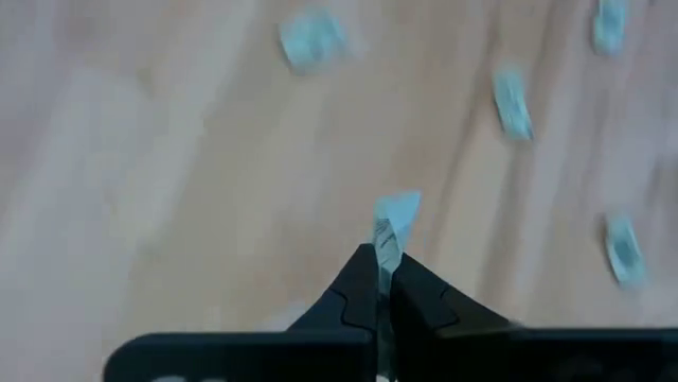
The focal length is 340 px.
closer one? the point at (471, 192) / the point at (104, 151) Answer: The point at (104, 151)
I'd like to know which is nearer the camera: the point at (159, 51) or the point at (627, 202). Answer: The point at (159, 51)
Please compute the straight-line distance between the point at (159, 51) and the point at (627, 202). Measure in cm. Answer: 40.1 cm
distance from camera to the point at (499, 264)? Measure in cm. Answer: 26.8 cm
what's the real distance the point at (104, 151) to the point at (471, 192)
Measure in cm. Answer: 27.3 cm
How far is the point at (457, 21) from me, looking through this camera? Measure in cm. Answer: 29.3 cm
